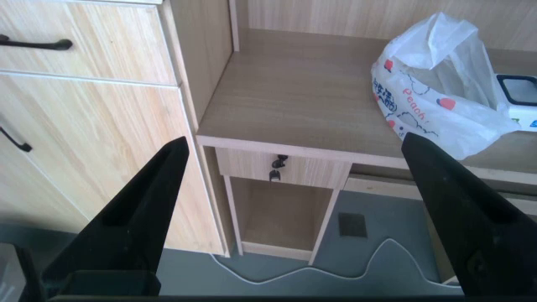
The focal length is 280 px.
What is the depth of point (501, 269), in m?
0.074
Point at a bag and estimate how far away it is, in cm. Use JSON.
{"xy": [440, 97], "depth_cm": 46.8}
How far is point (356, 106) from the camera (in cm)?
58.6
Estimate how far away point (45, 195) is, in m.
0.833
